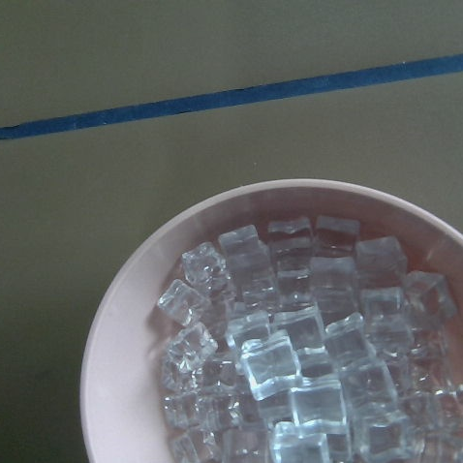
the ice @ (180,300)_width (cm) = 2
